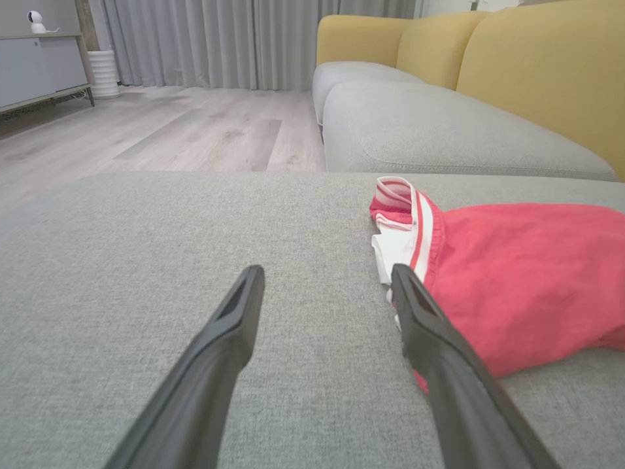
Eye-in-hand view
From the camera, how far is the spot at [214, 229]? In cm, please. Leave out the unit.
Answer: 27.4
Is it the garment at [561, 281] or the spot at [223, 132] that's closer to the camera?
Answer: garment at [561, 281]
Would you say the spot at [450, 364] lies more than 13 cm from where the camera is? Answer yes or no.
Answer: No
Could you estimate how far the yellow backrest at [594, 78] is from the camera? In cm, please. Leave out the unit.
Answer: 73.2
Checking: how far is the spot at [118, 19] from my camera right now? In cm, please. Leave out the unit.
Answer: 312.8
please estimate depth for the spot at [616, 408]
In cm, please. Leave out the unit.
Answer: 14.4
